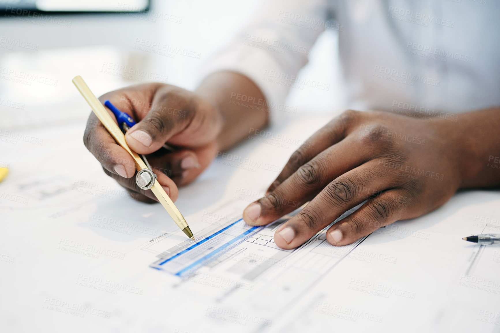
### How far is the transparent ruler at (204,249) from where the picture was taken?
32.2 cm

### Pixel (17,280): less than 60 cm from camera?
yes

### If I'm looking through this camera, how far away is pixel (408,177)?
35.0 cm

